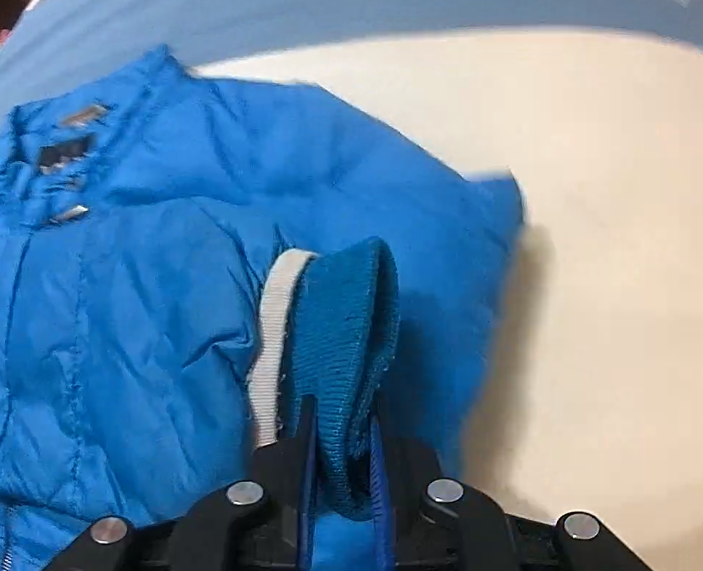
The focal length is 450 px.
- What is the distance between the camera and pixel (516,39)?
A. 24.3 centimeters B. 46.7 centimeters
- A
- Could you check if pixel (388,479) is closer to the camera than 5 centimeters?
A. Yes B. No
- B
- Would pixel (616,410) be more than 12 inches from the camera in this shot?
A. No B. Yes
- A
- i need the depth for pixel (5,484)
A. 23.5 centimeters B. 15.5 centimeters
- B
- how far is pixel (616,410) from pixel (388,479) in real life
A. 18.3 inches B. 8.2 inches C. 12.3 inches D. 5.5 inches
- D
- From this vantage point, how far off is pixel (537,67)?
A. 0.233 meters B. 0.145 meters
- A
